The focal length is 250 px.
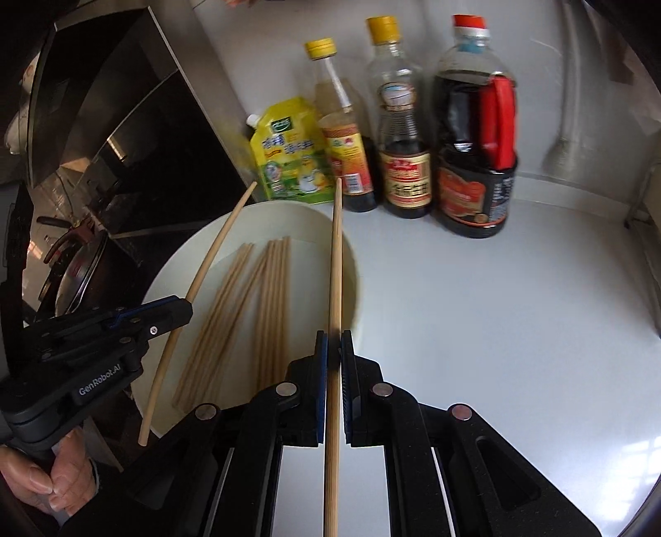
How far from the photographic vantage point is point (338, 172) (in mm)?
309

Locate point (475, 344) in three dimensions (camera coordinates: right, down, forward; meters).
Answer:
(0.139, 0.061, 0.213)

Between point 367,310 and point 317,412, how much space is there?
0.20m

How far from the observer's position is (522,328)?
0.20 m

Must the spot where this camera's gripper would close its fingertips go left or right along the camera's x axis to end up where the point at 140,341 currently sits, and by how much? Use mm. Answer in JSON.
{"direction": "left", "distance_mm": 105}

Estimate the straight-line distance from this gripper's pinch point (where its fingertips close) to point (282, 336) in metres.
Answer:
0.13

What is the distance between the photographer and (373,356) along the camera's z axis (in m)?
0.24

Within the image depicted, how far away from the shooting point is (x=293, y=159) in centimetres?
35.9

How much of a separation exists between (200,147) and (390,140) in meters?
0.28

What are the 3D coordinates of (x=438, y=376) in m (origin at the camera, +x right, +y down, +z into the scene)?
(0.098, 0.088, 0.208)

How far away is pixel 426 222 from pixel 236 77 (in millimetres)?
361

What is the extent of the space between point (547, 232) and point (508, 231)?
6.5 centimetres

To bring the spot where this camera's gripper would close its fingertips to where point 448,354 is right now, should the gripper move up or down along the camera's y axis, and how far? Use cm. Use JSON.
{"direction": "down", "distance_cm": 3.3}

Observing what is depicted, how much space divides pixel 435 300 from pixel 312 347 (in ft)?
0.44

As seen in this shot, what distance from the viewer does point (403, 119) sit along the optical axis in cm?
22.0

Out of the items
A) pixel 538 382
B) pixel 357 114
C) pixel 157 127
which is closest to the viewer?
pixel 538 382

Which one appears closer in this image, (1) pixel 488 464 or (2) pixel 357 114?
(1) pixel 488 464

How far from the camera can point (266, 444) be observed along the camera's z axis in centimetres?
5.5

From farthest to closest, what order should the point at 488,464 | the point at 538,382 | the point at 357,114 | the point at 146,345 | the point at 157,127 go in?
the point at 157,127 → the point at 357,114 → the point at 538,382 → the point at 146,345 → the point at 488,464

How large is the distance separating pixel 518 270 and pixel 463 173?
130 mm

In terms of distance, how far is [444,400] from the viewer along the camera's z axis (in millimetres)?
194

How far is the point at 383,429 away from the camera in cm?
6.7

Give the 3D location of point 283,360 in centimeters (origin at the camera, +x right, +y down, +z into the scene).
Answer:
(-4.6, 7.5, 23.0)

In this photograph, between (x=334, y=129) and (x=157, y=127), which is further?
(x=157, y=127)

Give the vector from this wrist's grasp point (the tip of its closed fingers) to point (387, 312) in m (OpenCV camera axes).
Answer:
(0.057, -0.004, 0.132)

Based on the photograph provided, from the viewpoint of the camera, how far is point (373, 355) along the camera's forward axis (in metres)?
0.24

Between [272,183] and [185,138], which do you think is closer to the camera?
[185,138]
